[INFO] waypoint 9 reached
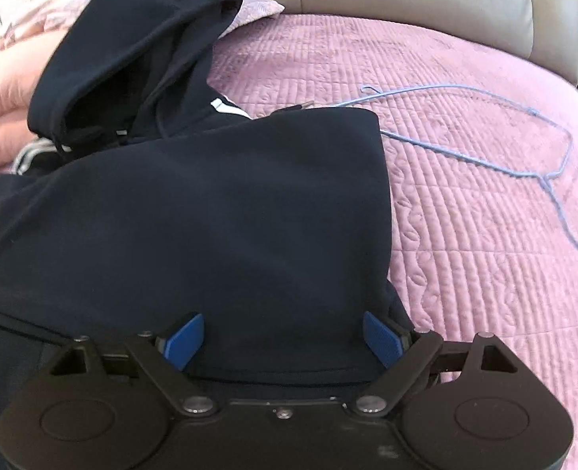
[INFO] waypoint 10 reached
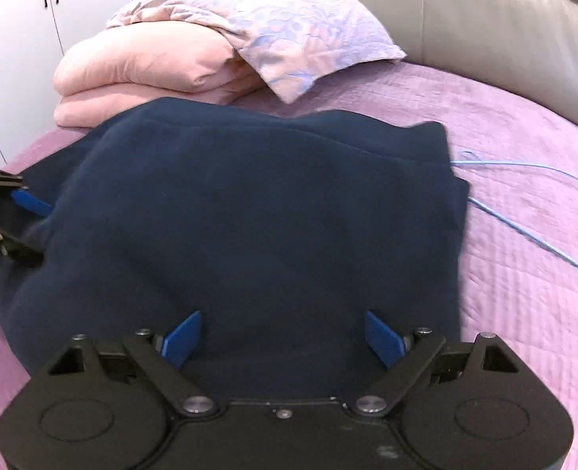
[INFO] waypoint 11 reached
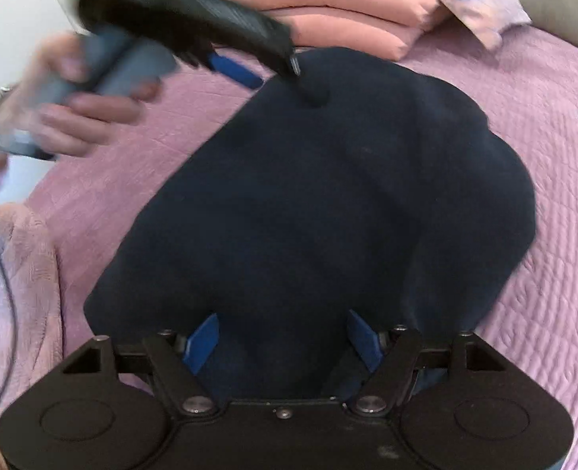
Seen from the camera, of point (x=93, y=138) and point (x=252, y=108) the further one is point (x=252, y=108).
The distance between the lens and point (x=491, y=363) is 6.7 cm.
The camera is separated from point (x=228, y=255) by 15.5 cm.
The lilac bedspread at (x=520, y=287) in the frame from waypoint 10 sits 17.0 cm from the camera.
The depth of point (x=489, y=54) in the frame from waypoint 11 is 37.0 cm.
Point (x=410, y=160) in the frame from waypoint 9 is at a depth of 22.2 cm.
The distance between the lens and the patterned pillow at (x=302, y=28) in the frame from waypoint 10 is 33.9 cm.
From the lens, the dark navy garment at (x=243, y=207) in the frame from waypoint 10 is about 14.4 cm away.
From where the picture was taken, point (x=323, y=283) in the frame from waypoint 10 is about 13.7 cm away.
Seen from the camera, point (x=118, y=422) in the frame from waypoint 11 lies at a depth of 4.4 cm.
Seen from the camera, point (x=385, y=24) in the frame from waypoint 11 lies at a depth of 38.4 cm.
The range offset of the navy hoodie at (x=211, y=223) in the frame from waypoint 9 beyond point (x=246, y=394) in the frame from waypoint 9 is 2.3 cm.
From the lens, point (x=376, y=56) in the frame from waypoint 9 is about 37.2 cm away.
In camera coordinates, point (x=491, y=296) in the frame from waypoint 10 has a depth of 16.9 cm.
